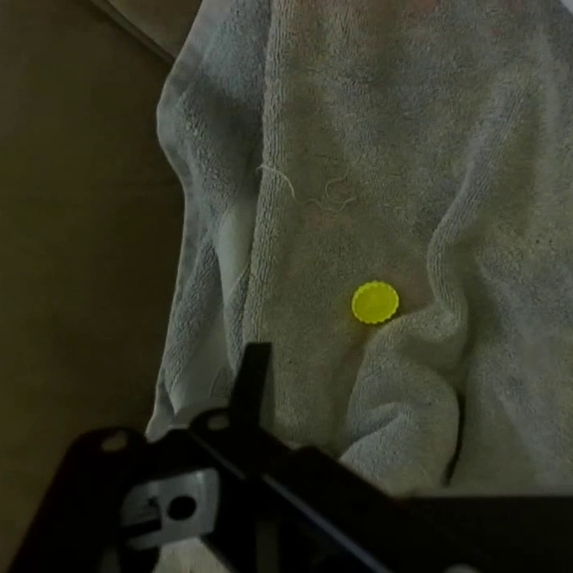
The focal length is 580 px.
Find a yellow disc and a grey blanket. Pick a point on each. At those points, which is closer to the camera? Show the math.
Yellow disc: at (374, 299), depth: about 38.7 cm
Grey blanket: at (388, 130), depth: about 35.0 cm
Comparison: 35.0 < 38.7
Closer: grey blanket
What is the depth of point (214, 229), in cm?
36.4
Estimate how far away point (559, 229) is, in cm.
34.5
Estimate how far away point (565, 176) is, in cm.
33.4
